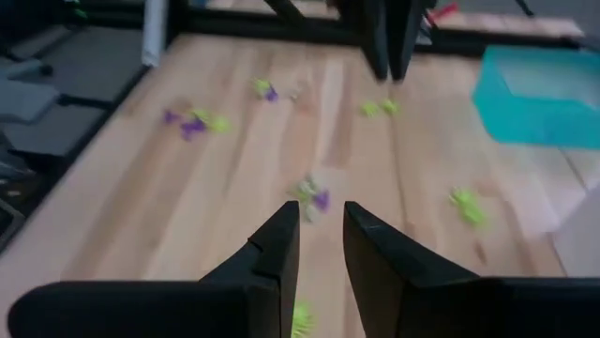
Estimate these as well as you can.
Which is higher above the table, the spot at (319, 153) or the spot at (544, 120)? It's the spot at (544, 120).
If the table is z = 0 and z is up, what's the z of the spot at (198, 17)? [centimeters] It's 2.1 cm up.
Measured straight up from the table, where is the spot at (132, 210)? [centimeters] Its height is 0.0 cm.
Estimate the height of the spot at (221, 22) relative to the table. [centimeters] Its height is 1.9 cm.
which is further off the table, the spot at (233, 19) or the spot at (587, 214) The spot at (587, 214) is higher.
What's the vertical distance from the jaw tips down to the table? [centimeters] I'd estimate 17.4 cm.
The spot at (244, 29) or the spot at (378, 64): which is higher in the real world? It's the spot at (378, 64).
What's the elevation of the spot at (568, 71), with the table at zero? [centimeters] It's 3.8 cm up.
